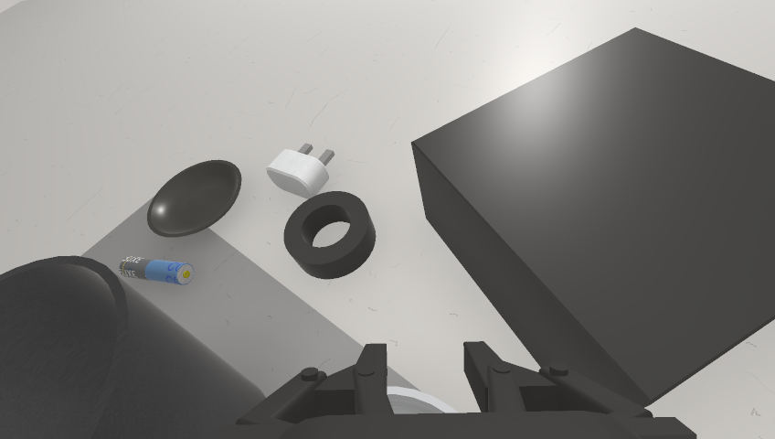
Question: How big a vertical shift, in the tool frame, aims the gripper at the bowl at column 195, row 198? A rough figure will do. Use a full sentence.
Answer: In the eye-in-hand camera, the up/down gap between the gripper's aim and the bowl at column 195, row 198 is 0.05 m up.

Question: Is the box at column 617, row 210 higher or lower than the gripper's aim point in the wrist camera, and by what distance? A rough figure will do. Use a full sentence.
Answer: Relative to where the jaws point in the wrist view, the box is 0.05 m up.

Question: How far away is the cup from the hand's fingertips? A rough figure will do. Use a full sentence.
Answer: The straight-line distance between the gripper tips and the cup is 0.14 m.

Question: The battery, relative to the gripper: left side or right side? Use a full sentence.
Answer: To bring the tool in line with the battery, nudge it left.

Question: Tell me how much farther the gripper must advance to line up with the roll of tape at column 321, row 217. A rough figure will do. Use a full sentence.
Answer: The roll of tape lies ahead of the gripper tips, along the gripper axis, by 0.12 m.

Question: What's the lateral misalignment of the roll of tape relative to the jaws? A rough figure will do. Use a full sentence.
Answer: The horizontal offset in the image from the tool tip to the roll of tape is 0.06 m left.

